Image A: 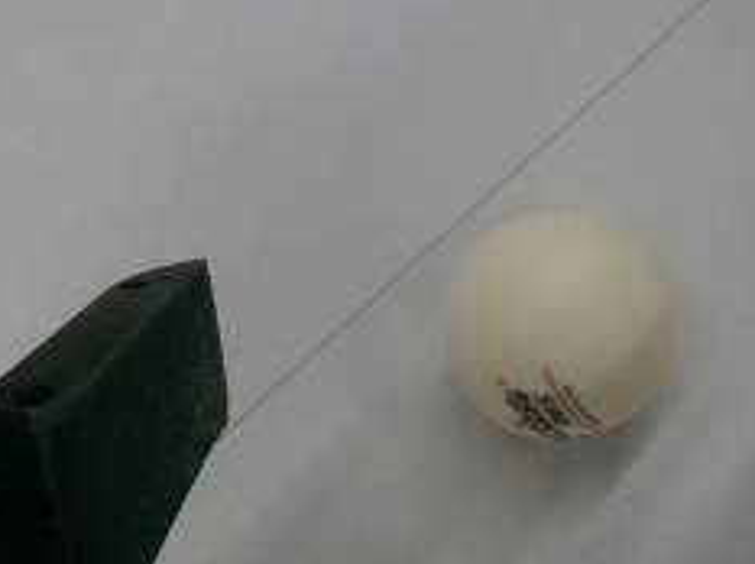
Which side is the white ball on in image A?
right
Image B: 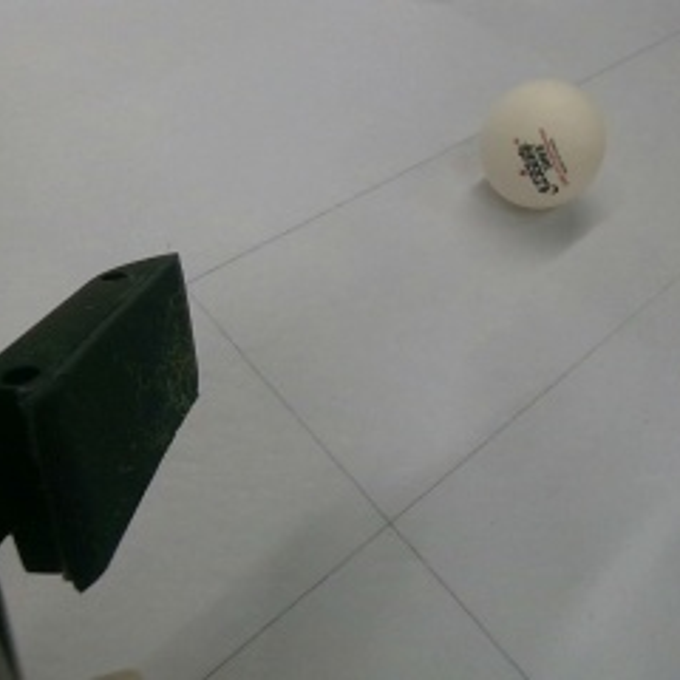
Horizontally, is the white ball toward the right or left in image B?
right
